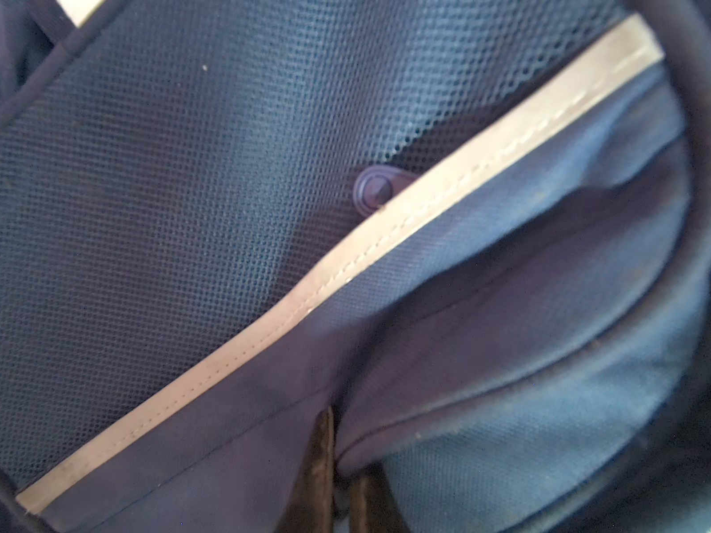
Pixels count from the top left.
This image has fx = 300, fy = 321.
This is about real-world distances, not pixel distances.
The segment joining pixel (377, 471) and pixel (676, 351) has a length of 6.8 centimeters.
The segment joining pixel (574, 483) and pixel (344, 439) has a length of 6.3 centimeters.
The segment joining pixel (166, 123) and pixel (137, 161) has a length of 1.4 centimeters.
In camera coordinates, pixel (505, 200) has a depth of 6.4 centimeters.
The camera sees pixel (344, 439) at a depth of 8.0 centimeters.
